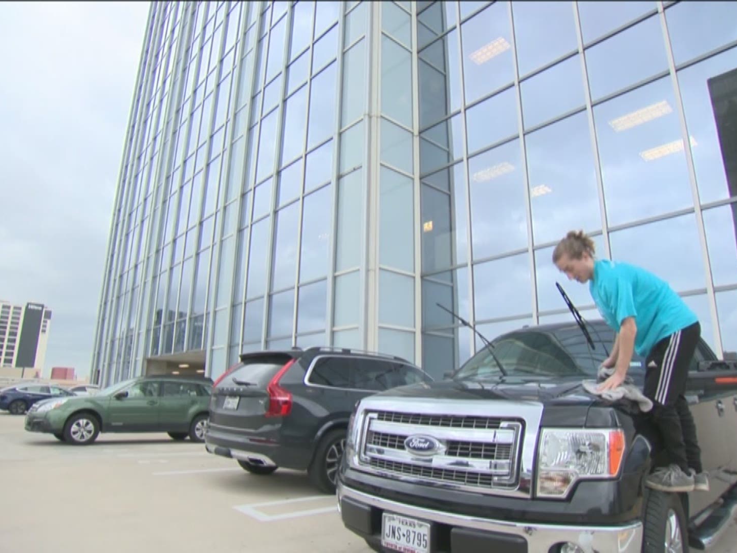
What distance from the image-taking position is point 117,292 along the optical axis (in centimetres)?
3124

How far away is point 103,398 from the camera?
31.4 ft

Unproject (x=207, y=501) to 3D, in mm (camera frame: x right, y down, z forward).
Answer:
(-1675, 2330, 4912)

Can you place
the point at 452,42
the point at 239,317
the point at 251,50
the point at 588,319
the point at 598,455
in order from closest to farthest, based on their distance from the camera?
the point at 598,455 < the point at 588,319 < the point at 452,42 < the point at 239,317 < the point at 251,50

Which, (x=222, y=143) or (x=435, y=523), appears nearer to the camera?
(x=435, y=523)

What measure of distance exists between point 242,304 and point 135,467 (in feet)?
30.6

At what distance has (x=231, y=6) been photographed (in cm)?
2262

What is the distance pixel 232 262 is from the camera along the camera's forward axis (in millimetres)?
16966

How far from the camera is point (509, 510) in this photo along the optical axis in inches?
89.6

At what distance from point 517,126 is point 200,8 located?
24.0 m

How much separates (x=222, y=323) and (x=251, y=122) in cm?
772

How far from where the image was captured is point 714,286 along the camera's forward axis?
24.9 ft

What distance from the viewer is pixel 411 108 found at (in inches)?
531

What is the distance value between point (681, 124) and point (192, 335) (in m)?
17.3

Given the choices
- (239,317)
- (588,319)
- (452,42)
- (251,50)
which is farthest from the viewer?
(251,50)

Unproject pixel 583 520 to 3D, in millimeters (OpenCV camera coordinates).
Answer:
(971, 1107, 2154)

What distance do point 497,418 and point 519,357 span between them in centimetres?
137

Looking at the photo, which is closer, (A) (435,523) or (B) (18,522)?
(A) (435,523)

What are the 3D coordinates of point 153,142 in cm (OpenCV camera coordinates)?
(-1382, -859, 3042)

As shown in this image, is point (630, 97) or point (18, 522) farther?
point (630, 97)

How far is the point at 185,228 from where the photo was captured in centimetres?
2186

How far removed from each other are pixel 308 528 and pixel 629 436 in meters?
2.83

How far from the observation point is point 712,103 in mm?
8233
